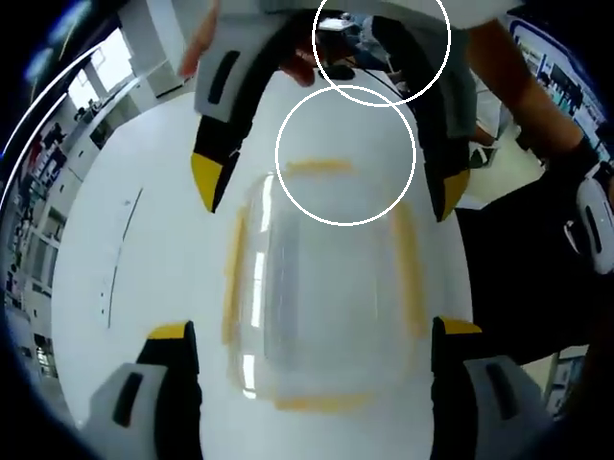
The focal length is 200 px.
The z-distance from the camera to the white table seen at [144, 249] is two hundred forty-six millimetres.
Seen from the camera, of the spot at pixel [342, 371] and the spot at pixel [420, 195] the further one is the spot at pixel [420, 195].
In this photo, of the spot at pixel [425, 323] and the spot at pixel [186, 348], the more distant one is the spot at pixel [425, 323].
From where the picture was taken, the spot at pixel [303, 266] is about two hundred twenty-five millimetres away.
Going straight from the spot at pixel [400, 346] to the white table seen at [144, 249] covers three hundred eighty-nine millimetres.
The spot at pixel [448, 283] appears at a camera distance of two hundred two millimetres.
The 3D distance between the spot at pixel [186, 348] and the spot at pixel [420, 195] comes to three hundred one millimetres.
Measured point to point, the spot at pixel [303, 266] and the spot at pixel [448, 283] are one hundred eighty-one millimetres apart.
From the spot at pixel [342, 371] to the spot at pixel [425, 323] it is one hundred seven millimetres.
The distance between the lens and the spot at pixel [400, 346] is one hundred seventy-nine millimetres.
